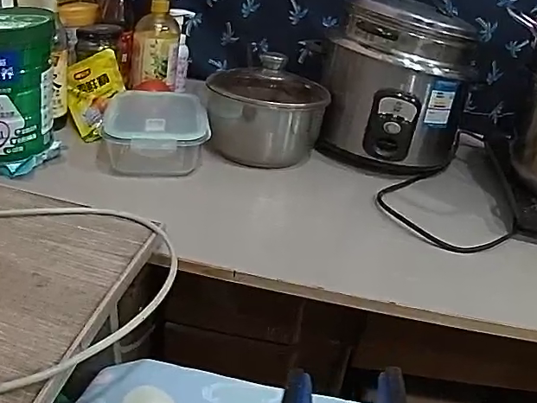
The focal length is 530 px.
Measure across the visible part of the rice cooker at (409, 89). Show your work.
Physical span ~ 22.4 cm
Edges: (325, 64), (463, 105)
Apparent span = sqrt((463 - 325)**2 + (105 - 64)**2) = 144 px
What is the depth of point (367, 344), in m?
0.712
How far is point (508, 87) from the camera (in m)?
1.018
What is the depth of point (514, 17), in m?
0.937
